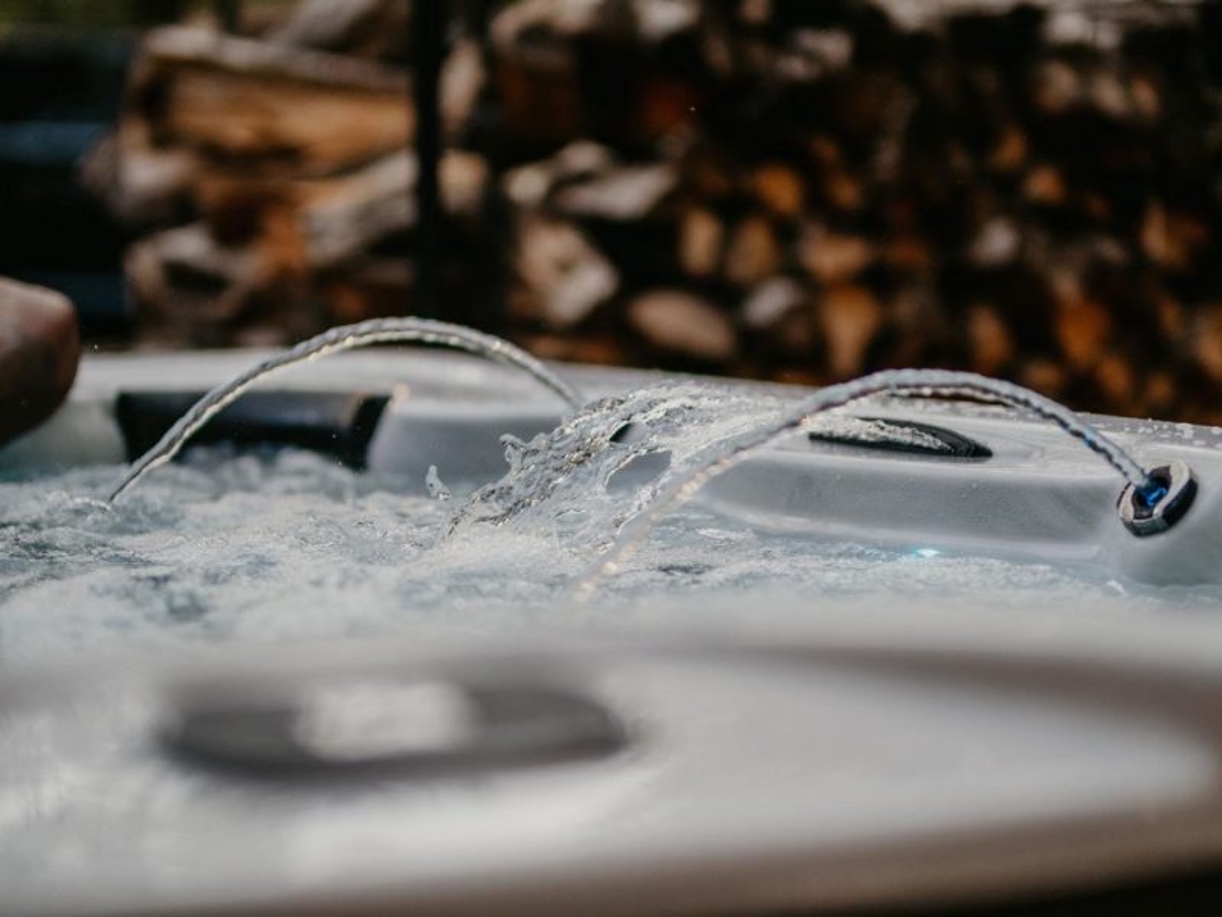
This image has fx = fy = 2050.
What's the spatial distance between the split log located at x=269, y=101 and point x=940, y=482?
~1.67 m
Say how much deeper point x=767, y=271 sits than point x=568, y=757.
~1.55 m
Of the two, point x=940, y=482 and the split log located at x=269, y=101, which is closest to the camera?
Point x=940, y=482
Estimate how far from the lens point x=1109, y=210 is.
~2.39 m
